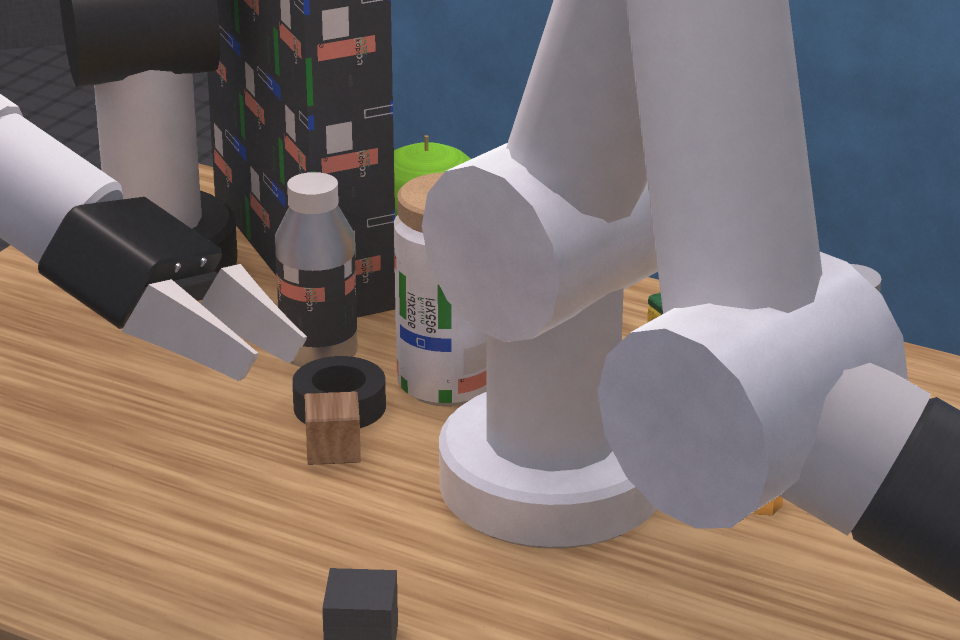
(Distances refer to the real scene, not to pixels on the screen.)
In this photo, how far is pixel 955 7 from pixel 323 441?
2.105 ft

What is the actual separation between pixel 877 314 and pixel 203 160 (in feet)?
8.136

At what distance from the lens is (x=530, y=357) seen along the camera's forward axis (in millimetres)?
1235

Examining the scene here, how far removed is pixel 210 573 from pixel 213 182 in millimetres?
473

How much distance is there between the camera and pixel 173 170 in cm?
148.5

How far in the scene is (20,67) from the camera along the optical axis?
3755 millimetres

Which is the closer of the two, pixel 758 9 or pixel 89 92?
pixel 758 9

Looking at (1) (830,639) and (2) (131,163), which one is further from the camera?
(2) (131,163)

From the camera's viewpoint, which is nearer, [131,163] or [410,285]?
[410,285]

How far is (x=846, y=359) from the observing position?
3.398 feet

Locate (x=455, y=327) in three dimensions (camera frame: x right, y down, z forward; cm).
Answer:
(-1.4, 0.4, 135.9)

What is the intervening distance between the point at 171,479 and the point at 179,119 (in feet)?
0.864

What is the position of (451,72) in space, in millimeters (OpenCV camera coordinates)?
(-24, -205, 1943)

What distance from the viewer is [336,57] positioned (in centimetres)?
139.3

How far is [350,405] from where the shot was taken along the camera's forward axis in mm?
1334

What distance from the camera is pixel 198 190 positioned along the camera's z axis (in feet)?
4.978

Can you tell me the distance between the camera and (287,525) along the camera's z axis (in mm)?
1283
